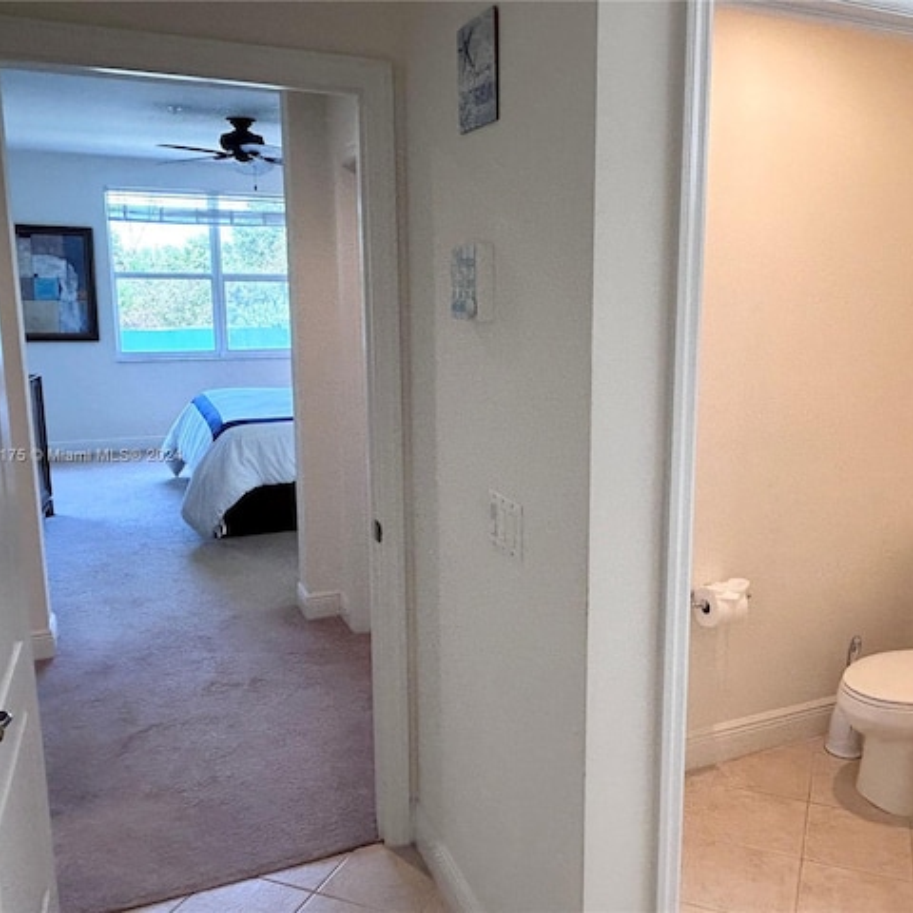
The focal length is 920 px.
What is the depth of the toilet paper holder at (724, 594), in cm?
277.5
